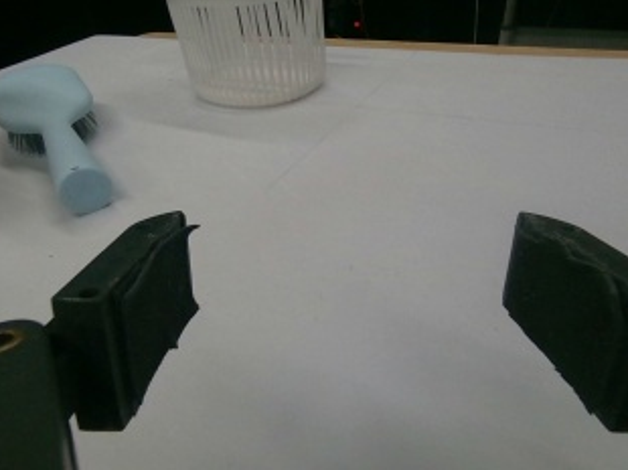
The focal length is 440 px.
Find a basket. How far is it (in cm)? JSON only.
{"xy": [246, 25], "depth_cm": 32.6}
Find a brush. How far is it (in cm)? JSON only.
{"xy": [41, 100], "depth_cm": 33.1}
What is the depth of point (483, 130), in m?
0.301
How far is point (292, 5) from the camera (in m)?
0.325
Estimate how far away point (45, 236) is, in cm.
25.1
